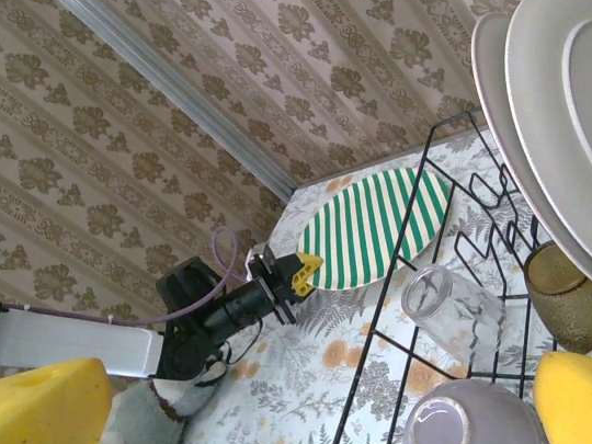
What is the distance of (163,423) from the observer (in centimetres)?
67.8

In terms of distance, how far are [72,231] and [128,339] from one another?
384mm

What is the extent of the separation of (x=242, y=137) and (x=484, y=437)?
0.84 meters

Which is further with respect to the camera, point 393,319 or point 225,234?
point 225,234

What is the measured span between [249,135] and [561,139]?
2.673 feet

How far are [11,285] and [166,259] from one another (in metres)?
0.27

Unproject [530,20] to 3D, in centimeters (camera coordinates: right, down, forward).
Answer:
(16.2, -14.0, 28.3)

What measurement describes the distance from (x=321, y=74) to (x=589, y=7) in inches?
19.52

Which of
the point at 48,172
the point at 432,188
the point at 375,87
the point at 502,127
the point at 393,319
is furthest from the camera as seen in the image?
the point at 48,172

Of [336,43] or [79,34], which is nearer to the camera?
[336,43]

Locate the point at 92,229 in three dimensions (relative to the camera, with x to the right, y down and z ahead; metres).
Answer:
(-0.385, 0.014, 0.828)

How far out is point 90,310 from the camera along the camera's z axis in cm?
80.8

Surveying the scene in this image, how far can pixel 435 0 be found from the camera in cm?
56.3

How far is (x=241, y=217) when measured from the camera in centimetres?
102.4

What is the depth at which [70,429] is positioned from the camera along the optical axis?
8.4 cm

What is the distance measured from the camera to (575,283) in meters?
0.28

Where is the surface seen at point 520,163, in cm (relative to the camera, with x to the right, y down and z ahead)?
(13.7, -3.6, 25.4)

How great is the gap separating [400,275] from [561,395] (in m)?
0.51

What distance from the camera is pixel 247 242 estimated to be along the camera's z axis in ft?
3.36

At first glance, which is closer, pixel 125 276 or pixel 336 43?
pixel 336 43

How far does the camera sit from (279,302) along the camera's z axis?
613 mm

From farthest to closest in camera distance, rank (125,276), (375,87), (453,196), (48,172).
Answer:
(125,276), (48,172), (375,87), (453,196)

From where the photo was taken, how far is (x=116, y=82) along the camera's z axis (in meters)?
0.89
